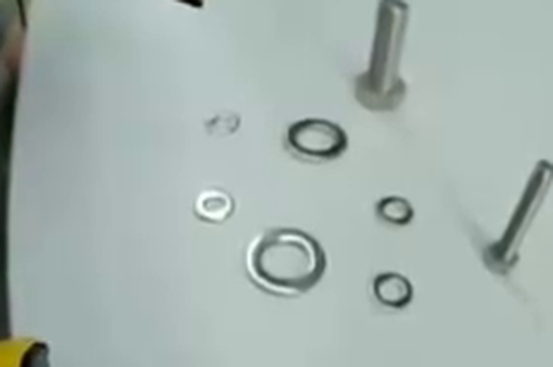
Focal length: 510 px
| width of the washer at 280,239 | 3.5 cm |
